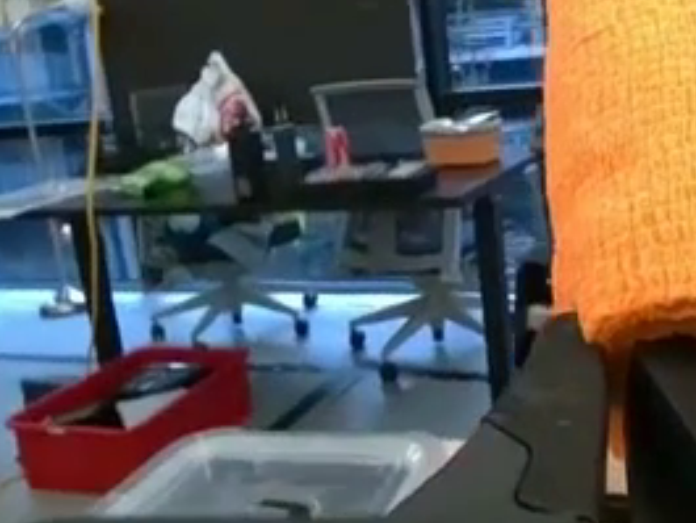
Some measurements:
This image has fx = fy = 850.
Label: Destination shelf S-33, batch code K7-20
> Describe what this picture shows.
A blurry indoor view shows a cluttered dark table with wheeled chairs by large windows, storage bins in front, and a textured orange material at the right.
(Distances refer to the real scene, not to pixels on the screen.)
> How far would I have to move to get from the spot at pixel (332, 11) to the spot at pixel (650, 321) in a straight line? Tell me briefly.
That's roughly 3.58 m.
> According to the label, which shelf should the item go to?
The item should go to shelf S-33.
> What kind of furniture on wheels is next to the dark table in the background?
Office chairs with wheeled bases are next to the table.
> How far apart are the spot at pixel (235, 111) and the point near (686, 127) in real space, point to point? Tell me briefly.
I get 3.55 m.
